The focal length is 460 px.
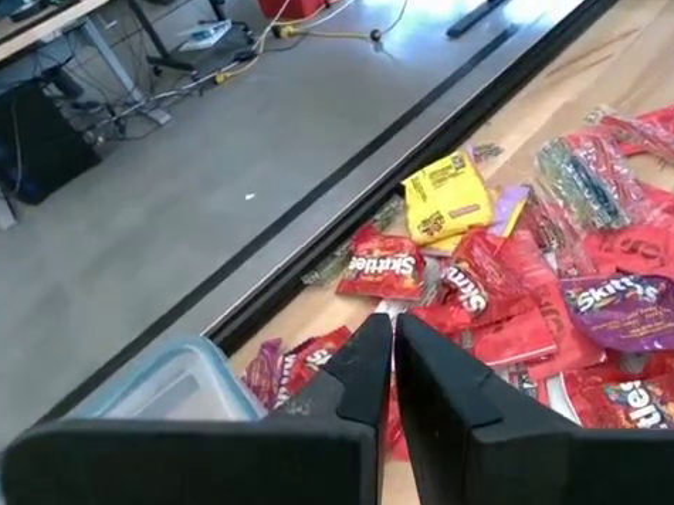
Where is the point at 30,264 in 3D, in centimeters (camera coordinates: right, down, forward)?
(-148.2, 5.9, 225.4)

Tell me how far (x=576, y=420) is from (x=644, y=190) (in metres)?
0.20

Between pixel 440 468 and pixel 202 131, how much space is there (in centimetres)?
277.3

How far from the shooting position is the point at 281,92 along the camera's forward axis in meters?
2.63

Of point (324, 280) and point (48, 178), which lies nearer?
point (324, 280)

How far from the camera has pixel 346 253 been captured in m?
0.40

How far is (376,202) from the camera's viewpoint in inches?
16.43

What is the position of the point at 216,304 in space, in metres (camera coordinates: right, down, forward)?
(-0.435, 0.188, 1.678)

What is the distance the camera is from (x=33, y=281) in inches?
84.80

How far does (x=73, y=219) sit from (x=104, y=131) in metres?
0.78

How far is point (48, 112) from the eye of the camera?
2.60 m

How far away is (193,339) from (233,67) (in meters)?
3.04

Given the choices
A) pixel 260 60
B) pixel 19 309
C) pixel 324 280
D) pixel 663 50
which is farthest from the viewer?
pixel 260 60

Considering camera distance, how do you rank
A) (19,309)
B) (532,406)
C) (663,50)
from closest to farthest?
(532,406) < (663,50) < (19,309)

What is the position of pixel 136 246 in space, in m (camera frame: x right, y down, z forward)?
(-0.893, -0.028, 2.080)

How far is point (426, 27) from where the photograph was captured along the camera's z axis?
102.49 inches

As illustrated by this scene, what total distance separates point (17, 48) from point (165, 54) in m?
0.87

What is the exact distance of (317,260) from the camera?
15.78 inches

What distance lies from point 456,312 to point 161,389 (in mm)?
198

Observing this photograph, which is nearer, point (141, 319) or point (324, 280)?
point (324, 280)

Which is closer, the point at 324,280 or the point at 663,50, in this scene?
the point at 324,280

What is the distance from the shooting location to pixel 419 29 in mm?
2616

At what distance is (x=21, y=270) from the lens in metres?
2.25
